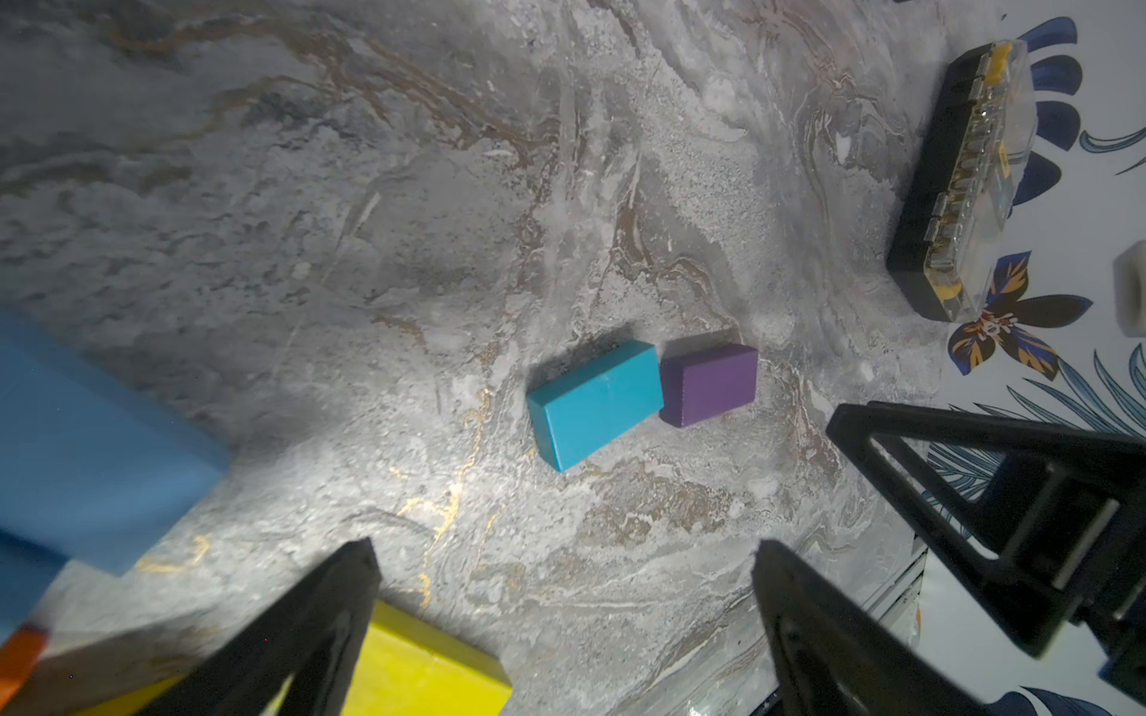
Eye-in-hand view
teleop here, will the teal block at (x=594, y=404) fit between the pads at 3 in open?
1. No
2. Yes
Answer: 2
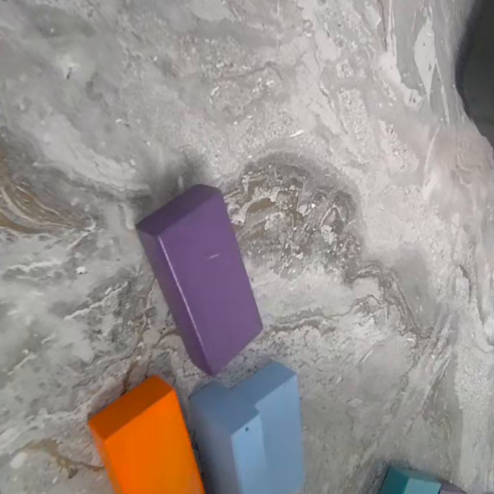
teleop here, will the purple block at (x=189, y=241) fit between the pads at 3 in open?
1. Yes
2. No
Answer: 1
